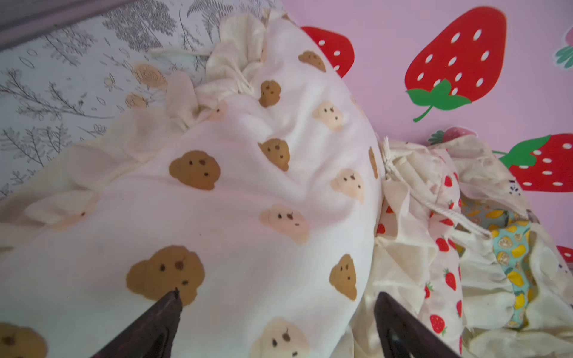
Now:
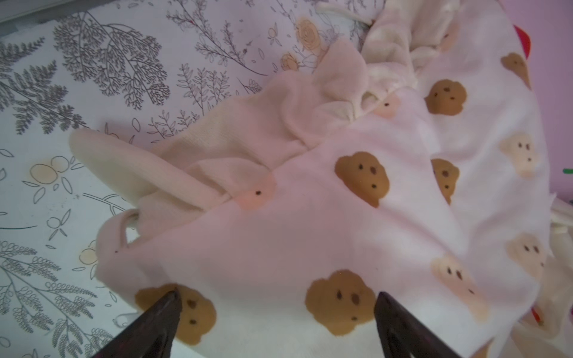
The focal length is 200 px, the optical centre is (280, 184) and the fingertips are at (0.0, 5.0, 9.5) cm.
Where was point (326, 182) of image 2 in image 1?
[157, 184]
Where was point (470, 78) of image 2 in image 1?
[279, 75]
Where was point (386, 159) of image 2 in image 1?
[214, 150]
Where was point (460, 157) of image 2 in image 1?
[285, 132]
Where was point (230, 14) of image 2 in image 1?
[53, 76]
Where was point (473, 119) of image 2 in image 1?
[288, 102]
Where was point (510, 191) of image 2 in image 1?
[328, 144]
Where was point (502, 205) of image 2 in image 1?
[325, 155]
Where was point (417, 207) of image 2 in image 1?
[249, 178]
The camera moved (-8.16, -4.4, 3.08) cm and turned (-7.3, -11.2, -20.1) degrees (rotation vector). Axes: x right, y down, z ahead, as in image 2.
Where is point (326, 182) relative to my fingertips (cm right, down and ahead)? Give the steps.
Same point in image 1: (157, 184)
Lens distortion: small
With the camera's turn undone = (157, 184) rotated by (7.3, 11.2, 20.1) degrees = (214, 127)
Disparity in x = 214 - 326 = -112 px
Pixels from centre = 214 - 280 = -66 px
Depth = (focal length * move right - pixels from centre * move ahead) / disparity = (200 * (-8.16) - (-66) * 3.08) / (-112) = (-1632 - (-203.28)) / (-112) = -1428.72 / (-112) = 12.8 cm
Right of the camera = (x - centre x) * depth / focal length = (326 - 280) * 12.8 / 200 = 2.9 cm
Down from the camera = (y - centre y) * depth / focal length = (182 - 184) * 12.8 / 200 = -0.1 cm
Offset = (right, down, depth) - fingertips = (2.9, -0.1, 12.8) - (0.0, 5.0, 9.5) = (2.9, -5.1, 3.3) cm
Between the fingers? no
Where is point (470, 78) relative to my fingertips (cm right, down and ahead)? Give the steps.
Same point in image 1: (279, 75)
Lens distortion: small
With the camera's turn undone = (279, 75) rotated by (7.3, 11.2, 20.1) degrees = (367, 49)
Disparity in x = 367 - 470 = -103 px
Pixels from centre = 367 - 280 = 87 px
Depth = (focal length * move right - pixels from centre * move ahead) / disparity = (200 * (-8.16) - 87 * 3.08) / (-103) = (-1632 - 267.96) / (-103) = -1899.96 / (-103) = 18.4 cm
Right of the camera: about 17.6 cm
Down from the camera: about -9.2 cm
Offset = (right, down, depth) - fingertips = (17.6, -9.2, 18.4) - (0.0, 5.0, 9.5) = (17.6, -14.2, 8.9) cm
Between the fingers? no
